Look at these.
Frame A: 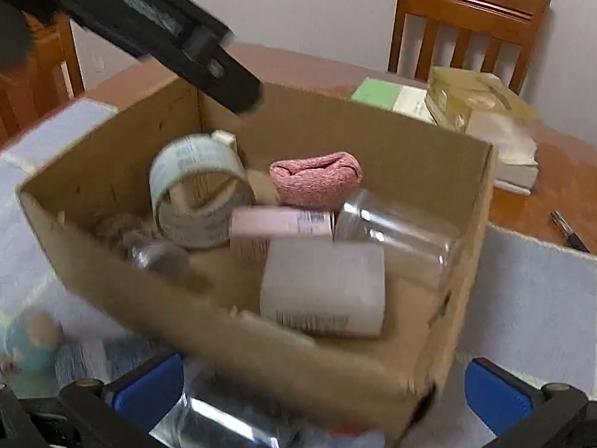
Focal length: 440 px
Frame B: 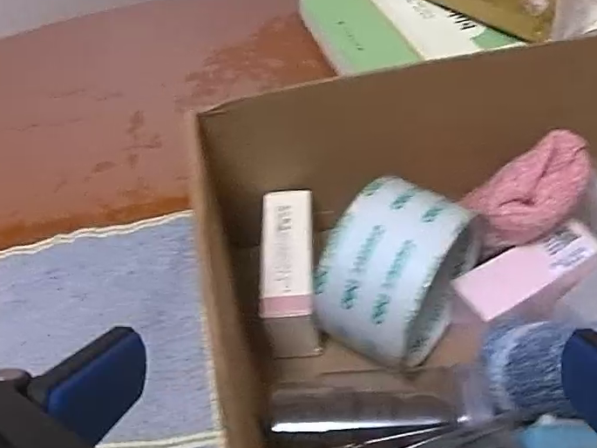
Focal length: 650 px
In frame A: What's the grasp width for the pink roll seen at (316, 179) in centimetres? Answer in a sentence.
The pink roll seen at (316, 179) measures 4.4 centimetres across.
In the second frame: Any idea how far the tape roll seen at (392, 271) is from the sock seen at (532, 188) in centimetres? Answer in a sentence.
The tape roll seen at (392, 271) and the sock seen at (532, 188) sit about 8.8 centimetres from each other.
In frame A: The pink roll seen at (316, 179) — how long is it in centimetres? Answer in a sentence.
At its longest, the pink roll seen at (316, 179) measures roughly 6.8 centimetres.
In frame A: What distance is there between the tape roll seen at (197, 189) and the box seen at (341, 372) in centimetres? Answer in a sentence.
Going straight from the tape roll seen at (197, 189) to the box seen at (341, 372) covers 22.9 centimetres.
